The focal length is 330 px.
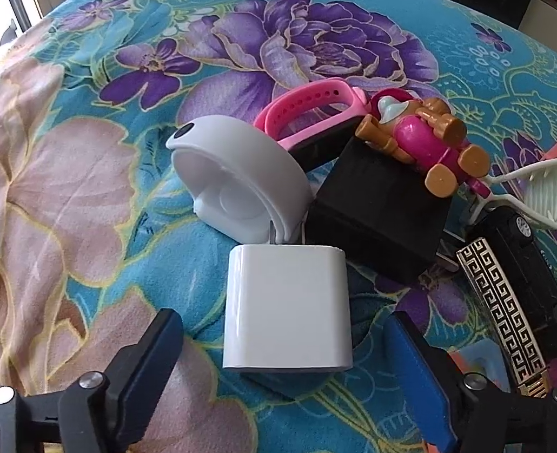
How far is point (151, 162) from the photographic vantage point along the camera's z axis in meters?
0.158

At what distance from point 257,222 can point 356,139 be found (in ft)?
0.176

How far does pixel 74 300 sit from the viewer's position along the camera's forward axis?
4.80 inches

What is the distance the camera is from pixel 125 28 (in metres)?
0.223

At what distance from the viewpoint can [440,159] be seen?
11.2 centimetres

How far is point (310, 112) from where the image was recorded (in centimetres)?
18.0

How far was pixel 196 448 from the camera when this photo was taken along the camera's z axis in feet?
0.323

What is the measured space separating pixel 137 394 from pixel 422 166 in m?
0.125

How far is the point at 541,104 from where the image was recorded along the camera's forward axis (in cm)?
20.3

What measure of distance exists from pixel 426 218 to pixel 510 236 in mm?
43

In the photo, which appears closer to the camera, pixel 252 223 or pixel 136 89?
pixel 252 223

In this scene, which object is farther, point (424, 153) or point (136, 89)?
point (136, 89)

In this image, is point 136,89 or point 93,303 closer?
point 93,303

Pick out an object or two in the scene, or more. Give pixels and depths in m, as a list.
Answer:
- white round case [242,178]: 0.105 m
- pink strap [307,108]: 0.173 m
- black box [377,211]: 0.119 m
- doll [420,140]: 0.117 m
- white charger block [288,308]: 0.102 m

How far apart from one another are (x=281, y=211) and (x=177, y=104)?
111 mm

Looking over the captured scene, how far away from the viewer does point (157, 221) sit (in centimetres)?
14.1

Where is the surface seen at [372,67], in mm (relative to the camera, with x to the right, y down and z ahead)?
(65, -109, 204)

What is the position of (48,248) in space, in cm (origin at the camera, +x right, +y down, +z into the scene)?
(-11.0, 1.1, 13.1)
